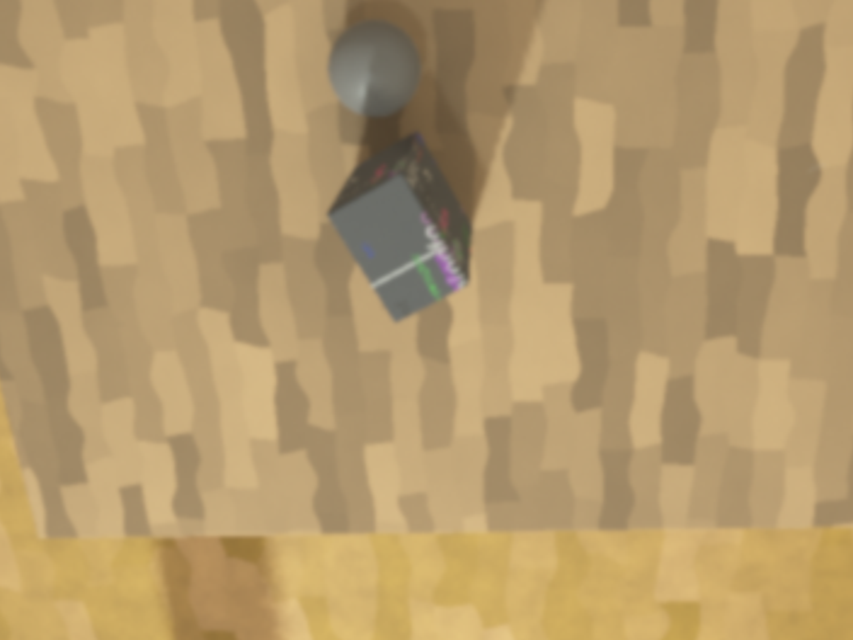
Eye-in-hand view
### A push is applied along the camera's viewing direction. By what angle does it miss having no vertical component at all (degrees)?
69

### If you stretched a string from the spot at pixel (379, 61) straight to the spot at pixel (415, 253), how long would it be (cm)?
7.4

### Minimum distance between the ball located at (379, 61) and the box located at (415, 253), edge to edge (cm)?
1.2

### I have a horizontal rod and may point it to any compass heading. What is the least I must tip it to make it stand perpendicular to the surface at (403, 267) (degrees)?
90

